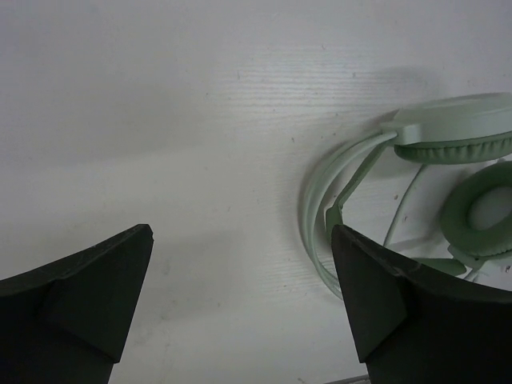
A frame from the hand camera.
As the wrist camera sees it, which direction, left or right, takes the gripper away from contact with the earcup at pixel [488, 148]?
left

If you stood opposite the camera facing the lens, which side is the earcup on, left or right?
left

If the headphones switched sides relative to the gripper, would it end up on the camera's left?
yes

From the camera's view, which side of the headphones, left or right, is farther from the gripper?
right

